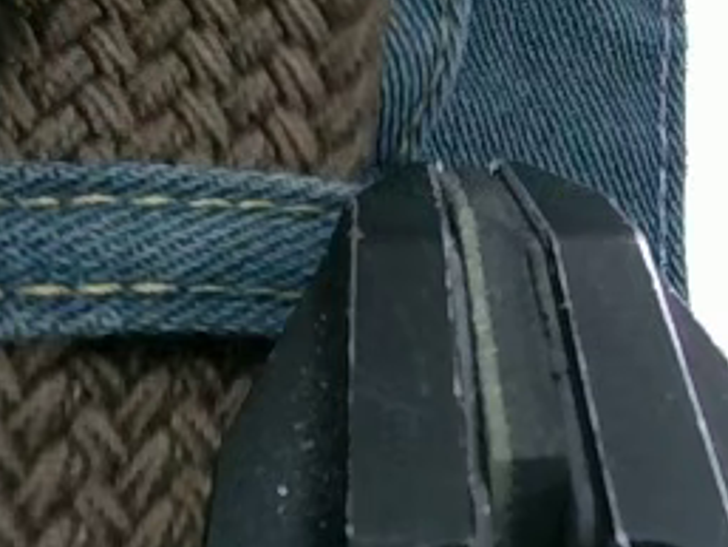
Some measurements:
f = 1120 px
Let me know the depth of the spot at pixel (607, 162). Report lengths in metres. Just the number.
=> 0.113
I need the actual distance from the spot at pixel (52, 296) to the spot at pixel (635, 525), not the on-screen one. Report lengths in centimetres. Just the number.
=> 4.1
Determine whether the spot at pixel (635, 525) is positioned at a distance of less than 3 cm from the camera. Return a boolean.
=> false
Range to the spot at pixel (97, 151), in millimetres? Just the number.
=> 81
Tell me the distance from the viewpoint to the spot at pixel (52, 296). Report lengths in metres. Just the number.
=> 0.077
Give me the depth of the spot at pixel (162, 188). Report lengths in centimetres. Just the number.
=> 8.0
